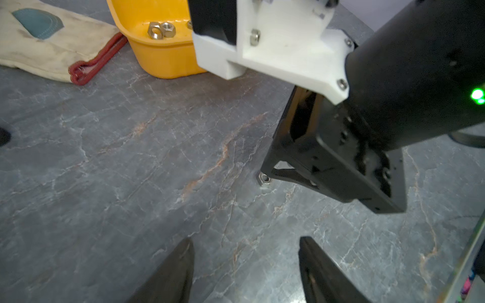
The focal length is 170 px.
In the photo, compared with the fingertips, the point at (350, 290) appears lower.
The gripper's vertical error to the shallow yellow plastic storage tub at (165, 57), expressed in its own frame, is 88 millimeters up.
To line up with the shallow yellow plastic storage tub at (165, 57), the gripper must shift left.
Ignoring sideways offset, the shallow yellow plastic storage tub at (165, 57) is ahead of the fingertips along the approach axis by 192 millimeters.
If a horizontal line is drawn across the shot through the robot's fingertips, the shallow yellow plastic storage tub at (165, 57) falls above it.
